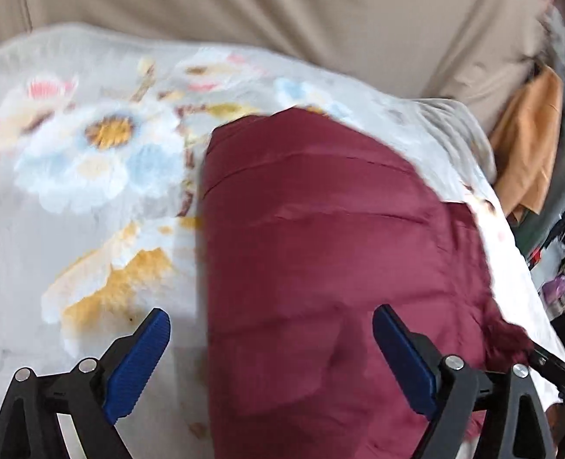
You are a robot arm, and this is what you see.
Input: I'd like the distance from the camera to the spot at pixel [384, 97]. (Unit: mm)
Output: 579 mm
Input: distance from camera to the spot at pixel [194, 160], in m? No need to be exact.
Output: 0.29 m
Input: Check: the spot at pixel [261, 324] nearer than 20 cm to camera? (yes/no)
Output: yes
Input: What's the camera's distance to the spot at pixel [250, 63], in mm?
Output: 421 mm
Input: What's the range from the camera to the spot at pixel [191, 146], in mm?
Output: 298 mm
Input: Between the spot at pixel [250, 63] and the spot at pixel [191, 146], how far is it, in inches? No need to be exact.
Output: 10 in
